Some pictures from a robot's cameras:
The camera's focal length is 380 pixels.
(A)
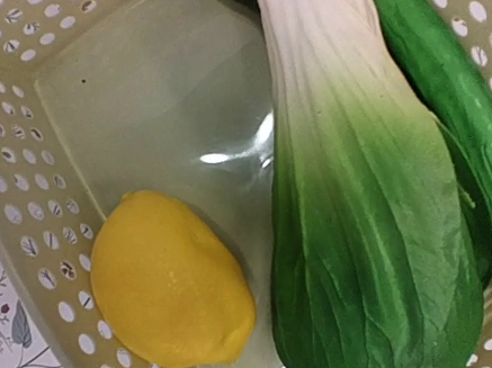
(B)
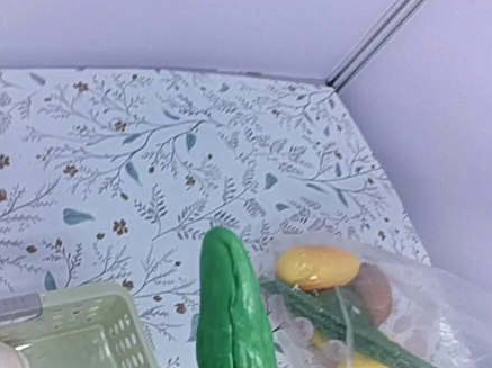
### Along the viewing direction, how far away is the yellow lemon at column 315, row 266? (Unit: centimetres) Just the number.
39.9

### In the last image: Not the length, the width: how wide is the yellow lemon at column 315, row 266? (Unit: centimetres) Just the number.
4.7

